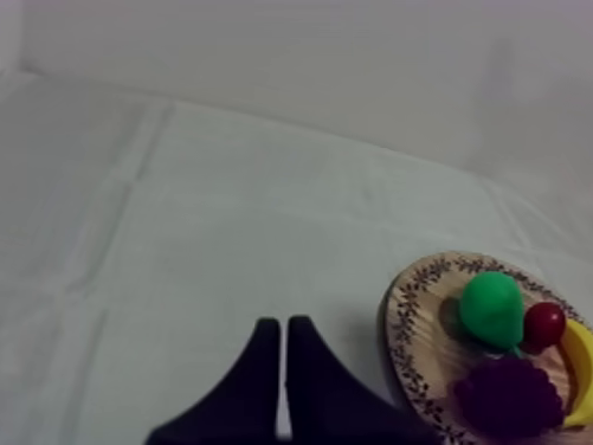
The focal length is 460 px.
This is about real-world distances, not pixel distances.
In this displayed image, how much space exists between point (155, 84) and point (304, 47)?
0.228m

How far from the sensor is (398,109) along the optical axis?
0.695 metres

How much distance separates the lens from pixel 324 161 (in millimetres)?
624

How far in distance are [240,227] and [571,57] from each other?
649 mm

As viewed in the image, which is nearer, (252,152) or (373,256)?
(373,256)

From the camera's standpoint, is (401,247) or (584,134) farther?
(584,134)

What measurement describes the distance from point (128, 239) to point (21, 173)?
0.155 m

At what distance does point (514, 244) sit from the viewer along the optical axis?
60.9cm

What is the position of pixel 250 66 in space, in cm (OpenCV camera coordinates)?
(-6.6, -22.9, 64.4)

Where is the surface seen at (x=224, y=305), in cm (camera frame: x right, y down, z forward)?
(-5.9, 6.8, 36.7)

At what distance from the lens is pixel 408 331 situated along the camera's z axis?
0.379m

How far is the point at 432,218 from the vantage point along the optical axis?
0.590 metres

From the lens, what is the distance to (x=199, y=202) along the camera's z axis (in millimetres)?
471

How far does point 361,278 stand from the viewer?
44.6 cm

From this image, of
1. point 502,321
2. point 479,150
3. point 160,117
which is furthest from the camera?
point 479,150

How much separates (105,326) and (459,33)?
635mm

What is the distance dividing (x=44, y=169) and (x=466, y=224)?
538mm

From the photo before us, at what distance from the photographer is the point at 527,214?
0.701m

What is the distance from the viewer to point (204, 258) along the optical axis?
40.7 cm

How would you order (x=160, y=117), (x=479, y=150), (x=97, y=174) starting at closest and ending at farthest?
1. (x=97, y=174)
2. (x=160, y=117)
3. (x=479, y=150)

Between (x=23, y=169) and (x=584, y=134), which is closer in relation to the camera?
(x=23, y=169)

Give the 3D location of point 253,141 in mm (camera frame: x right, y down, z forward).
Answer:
(-57, -109, 611)

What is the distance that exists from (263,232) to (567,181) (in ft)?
2.172
